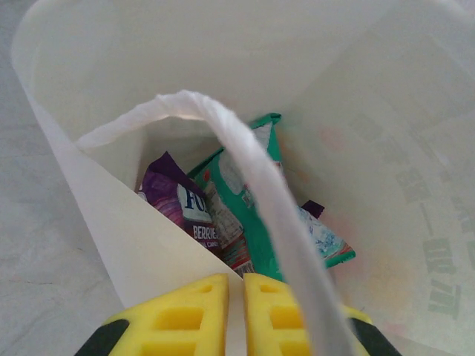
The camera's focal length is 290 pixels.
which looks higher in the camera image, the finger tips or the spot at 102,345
The finger tips are higher in the camera image.

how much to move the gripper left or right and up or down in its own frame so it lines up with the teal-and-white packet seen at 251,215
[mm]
Shift 15 mm right and 60 mm down.

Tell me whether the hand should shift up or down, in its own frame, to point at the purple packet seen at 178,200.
It's down in the gripper's frame.

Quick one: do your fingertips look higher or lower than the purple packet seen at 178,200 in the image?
In the image, the fingertips appear lower than the purple packet seen at 178,200.

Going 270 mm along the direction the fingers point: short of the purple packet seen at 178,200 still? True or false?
false

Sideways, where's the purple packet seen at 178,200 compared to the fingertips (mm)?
From here, 42 mm left.

